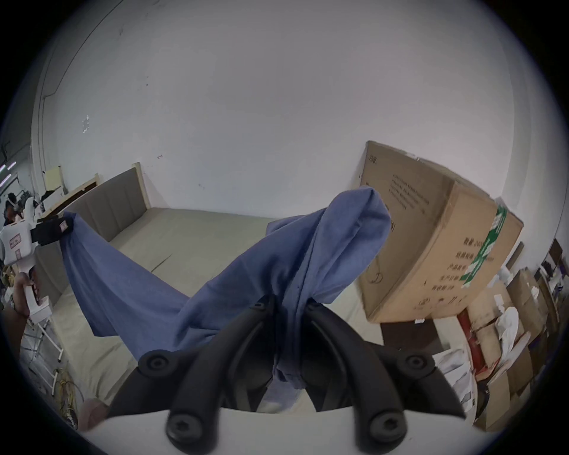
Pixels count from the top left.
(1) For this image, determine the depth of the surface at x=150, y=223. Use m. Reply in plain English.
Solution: Somewhere near 0.891 m.
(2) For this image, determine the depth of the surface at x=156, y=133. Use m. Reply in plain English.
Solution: Somewhere near 0.785 m.
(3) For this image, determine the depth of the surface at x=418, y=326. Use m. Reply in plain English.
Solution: Somewhere near 0.423 m.
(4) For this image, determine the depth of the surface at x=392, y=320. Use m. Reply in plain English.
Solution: Somewhere near 0.450 m.
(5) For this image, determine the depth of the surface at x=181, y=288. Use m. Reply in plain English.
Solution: Somewhere near 0.539 m.
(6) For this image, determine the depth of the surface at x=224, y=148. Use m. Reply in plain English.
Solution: Somewhere near 0.820 m.
